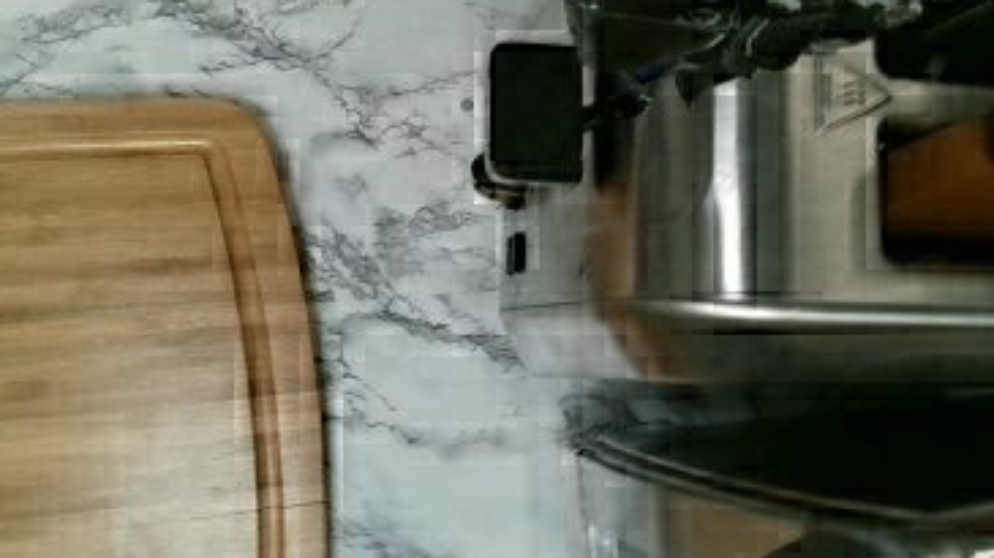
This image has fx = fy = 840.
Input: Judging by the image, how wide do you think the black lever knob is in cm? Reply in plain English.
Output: In reality, the black lever knob is 2.5 centimetres wide.
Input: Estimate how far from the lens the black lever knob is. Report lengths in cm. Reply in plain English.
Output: The camera sees the black lever knob at a depth of 22.7 centimetres.
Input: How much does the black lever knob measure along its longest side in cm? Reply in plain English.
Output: The physical length of the black lever knob comes to roughly 3.8 centimetres.
